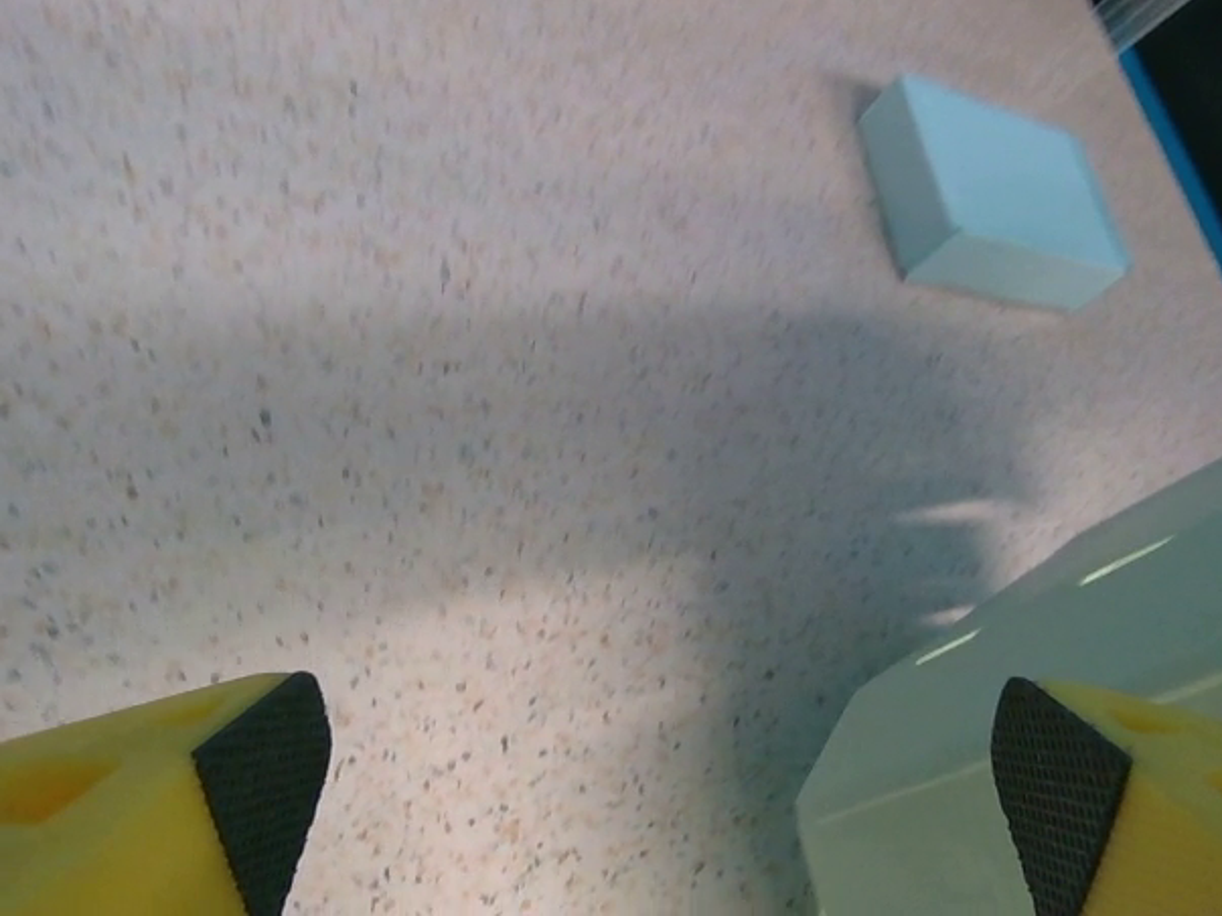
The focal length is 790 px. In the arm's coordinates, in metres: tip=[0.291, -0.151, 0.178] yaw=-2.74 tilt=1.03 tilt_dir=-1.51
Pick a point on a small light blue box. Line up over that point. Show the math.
Small light blue box: pixel (989, 193)
Going straight down, the gripper lands at: (377, 777)
Offset right in the picture ≈ 0.261 m
Offset up in the picture ≈ 0.293 m
Picture right, in the arm's axes = (cos(yaw), sin(yaw)) = (cos(-2.74), sin(-2.74)) = (-0.920, -0.391)
Picture up, in the arm's axes = (-sin(yaw), cos(yaw)) = (0.391, -0.920)
Move = offset right · picture right + offset up · picture up = 0.261 · (-0.920, -0.391) + 0.293 · (0.391, -0.920) = (-0.126, -0.372) m
New position = tip + move = (0.291, -0.151) + (-0.126, -0.372) = (0.165, -0.523) m
Distance to move = √((-0.126)² + (-0.372)²) = 0.393 m
Already lined up (within 0.02 m)? 0.393 ≥ 0.02, so no
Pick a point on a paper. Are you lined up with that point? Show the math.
Paper: pixel (953, 795)
Going straight down, the gripper lands at: (377, 777)
Offset right in the picture ≈ 0.118 m
Offset up in the picture ≈ -0.003 m
Picture right, in the arm's axes = (cos(yaw), sin(yaw)) = (cos(-2.74), sin(-2.74)) = (-0.920, -0.391)
Picture up, in the arm's axes = (-sin(yaw), cos(yaw)) = (0.391, -0.920)
Move = offset right · picture right + offset up · picture up = 0.118 · (-0.920, -0.391) + (-0.003) · (0.391, -0.920) = (-0.110, -0.043) m
New position = tip + move = (0.291, -0.151) + (-0.110, -0.043) = (0.181, -0.194) m
Distance to move = √((-0.110)² + (-0.043)²) = 0.118 m
Lined up (within 0.02 m)? 0.118 ≥ 0.02, so no
